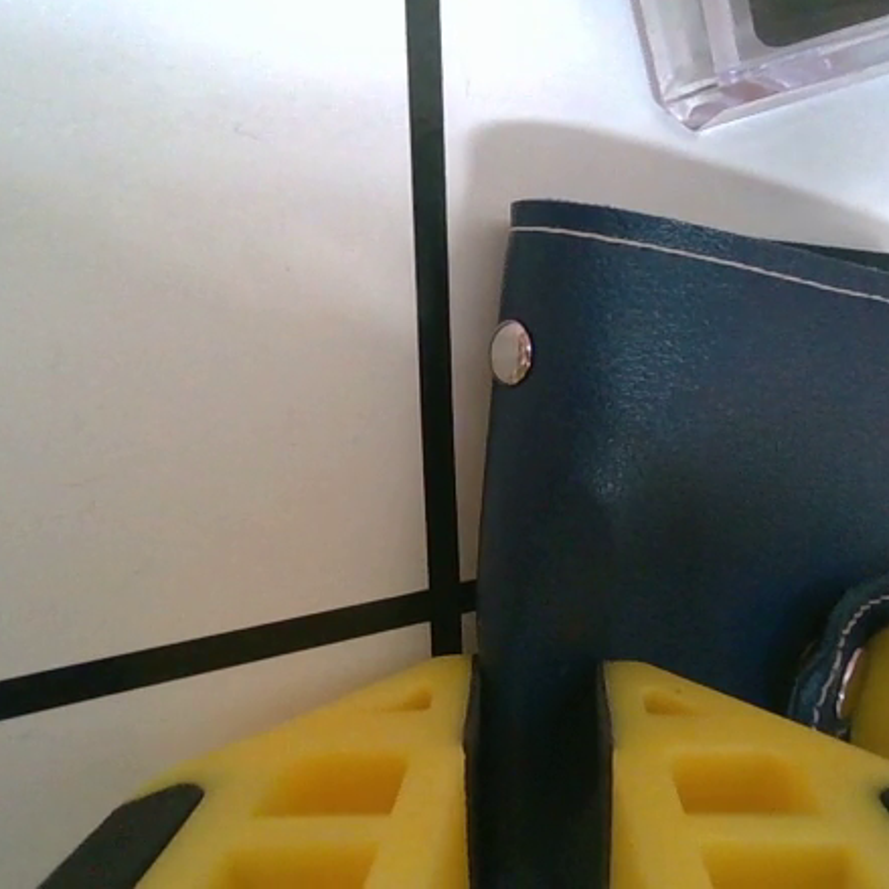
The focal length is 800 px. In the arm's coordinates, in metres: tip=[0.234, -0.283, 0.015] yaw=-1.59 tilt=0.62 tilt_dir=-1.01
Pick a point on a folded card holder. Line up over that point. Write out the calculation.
Folded card holder: at (736, 464)
Where the gripper would land: (540, 699)
Offset right in the picture ≈ 0.018 m
Offset up in the picture ≈ 0.028 m
Picture right, in the arm's axes = (cos(yaw), sin(yaw)) = (cos(-1.59), sin(-1.59)) = (-0.019, -1.000)
Picture up, in the arm's axes = (-sin(yaw), cos(yaw)) = (1.000, -0.019)
Move = offset right × picture right + offset up × picture up = 0.018 × (-0.019, -1.000) + 0.028 × (1.000, -0.019) = (0.028, -0.019) m
Goal = tip + move = (0.234, -0.283) + (0.028, -0.019) = (0.262, -0.302) m
Length of the move = √(0.028² + (-0.019)²) = 0.034 m
Lined up before the move (within 0.02 m)? 0.034 ≥ 0.02, so no
